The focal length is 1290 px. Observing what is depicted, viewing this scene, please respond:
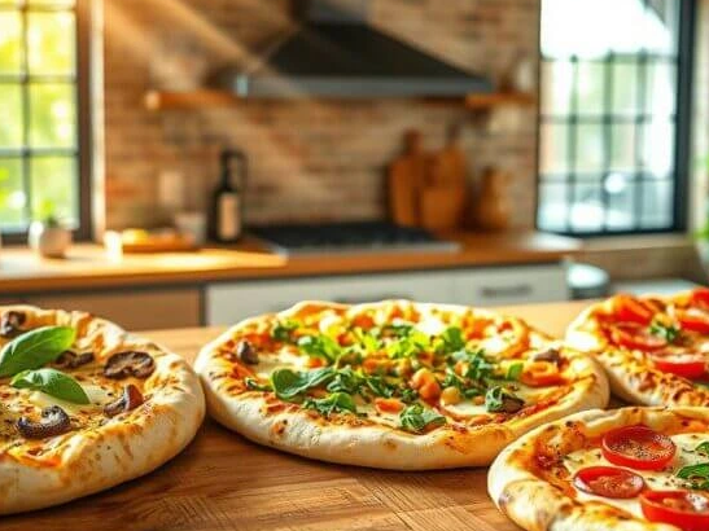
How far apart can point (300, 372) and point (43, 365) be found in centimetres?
45

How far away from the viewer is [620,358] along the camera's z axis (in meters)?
2.41

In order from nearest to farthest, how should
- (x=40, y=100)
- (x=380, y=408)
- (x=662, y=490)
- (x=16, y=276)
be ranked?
(x=662, y=490) → (x=380, y=408) → (x=16, y=276) → (x=40, y=100)

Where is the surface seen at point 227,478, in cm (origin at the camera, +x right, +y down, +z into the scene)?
(-19, 32, 192)

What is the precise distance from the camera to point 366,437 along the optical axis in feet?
6.43

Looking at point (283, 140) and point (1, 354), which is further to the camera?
point (283, 140)

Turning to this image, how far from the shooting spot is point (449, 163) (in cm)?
557

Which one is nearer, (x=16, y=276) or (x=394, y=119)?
(x=16, y=276)

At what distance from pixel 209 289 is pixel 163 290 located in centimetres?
16

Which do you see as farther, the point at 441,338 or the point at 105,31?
the point at 105,31

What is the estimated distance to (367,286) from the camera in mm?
4649

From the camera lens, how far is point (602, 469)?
1.82m

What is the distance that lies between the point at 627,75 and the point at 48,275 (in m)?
3.20

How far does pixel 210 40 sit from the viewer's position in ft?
16.6

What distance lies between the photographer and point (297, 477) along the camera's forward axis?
6.35 ft

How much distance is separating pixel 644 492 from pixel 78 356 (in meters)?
1.08

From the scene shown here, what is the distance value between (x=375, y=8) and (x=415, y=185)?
30.4 inches

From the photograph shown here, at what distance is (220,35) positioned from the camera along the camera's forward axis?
5089 millimetres

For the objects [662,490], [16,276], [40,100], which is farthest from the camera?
[40,100]

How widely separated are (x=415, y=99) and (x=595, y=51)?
1093 mm

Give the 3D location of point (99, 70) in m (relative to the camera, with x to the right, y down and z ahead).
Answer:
(-0.98, -0.75, 4.95)

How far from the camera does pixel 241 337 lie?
253 cm

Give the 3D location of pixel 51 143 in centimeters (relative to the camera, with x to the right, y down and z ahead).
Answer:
(-119, -48, 505)
